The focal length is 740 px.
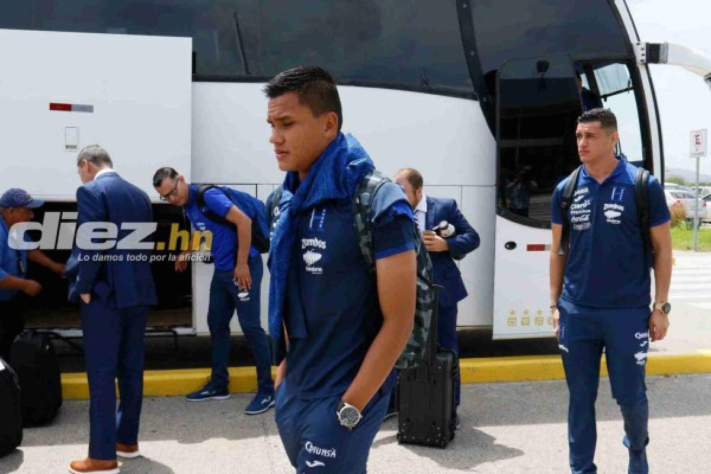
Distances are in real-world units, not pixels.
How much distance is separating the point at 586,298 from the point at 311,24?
11.4ft

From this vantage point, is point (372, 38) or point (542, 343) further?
point (542, 343)

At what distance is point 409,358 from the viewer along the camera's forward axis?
2.25 metres

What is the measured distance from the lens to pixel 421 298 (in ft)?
7.30

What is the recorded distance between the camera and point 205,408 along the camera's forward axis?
219 inches

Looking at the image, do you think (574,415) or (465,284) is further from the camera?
(465,284)

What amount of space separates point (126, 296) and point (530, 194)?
3.53 m

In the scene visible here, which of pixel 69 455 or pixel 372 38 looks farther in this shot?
pixel 372 38

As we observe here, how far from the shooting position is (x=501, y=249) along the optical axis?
6.24 m

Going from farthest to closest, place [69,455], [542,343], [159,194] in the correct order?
[542,343] → [159,194] → [69,455]

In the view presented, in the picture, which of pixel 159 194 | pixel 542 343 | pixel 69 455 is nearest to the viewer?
pixel 69 455

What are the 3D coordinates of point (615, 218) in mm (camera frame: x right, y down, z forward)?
(1292, -90, 3684)

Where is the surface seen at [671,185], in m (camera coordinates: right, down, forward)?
(18.36, -3.02, 43.09)

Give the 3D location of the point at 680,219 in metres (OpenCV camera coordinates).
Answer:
(11.57, -0.62, 26.38)

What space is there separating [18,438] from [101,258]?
1352 millimetres

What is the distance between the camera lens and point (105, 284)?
13.4 feet

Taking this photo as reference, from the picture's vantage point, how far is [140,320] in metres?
4.30

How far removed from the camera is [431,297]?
2264 millimetres

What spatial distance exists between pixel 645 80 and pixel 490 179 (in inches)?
62.3

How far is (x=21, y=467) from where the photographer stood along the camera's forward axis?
4.37 meters

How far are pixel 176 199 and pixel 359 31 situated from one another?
6.93ft

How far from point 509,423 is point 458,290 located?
3.40ft

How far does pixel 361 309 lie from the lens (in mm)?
2156
